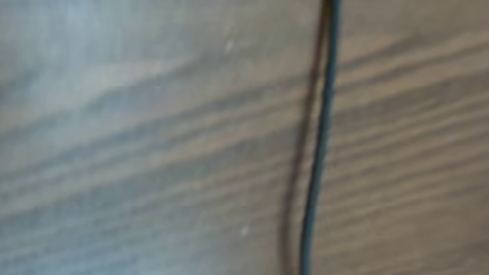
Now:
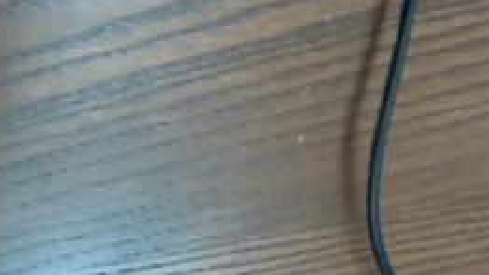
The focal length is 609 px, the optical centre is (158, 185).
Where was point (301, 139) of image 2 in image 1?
[244, 232]
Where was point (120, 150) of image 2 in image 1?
[90, 249]
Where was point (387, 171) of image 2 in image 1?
[320, 255]
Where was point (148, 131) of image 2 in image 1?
[113, 232]
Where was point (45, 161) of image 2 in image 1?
[29, 260]
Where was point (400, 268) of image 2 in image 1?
out of view
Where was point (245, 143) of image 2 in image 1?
[196, 238]
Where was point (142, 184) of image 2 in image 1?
out of view
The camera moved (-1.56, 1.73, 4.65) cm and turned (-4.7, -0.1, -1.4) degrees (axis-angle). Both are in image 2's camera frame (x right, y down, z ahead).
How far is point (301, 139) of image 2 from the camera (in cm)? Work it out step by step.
Match in image 1: (244, 232)
Lens distortion: small
With the camera's turn undone = (244, 232) rotated by (4.7, 0.1, 1.4) degrees = (244, 184)
Shift in x = 244 - 301 = -57 px
Pixels from centre = 244 - 158 = 86 px
Depth = (focal length * move right - pixels from centre * move ahead) / shift = (609 * (-1.56) - 86 * 4.65) / (-57) = (-950.04 - 399.9) / (-57) = -1349.94 / (-57) = 23.7 cm
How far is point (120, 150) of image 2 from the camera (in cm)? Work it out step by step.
Match in image 1: (90, 249)
Lens distortion: small
With the camera's turn undone = (90, 249) rotated by (4.7, 0.1, 1.4) degrees = (90, 197)
Shift in y = 197 - 150 = 47 px
Pixels from centre = 197 - 185 = 12 px
Depth = (focal length * move down - pixels from centre * move ahead) / shift = (609 * 1.73 - 12 * 4.65) / 47 = (1053.57 - 55.8) / 47 = 997.77 / 47 = 21.2 cm
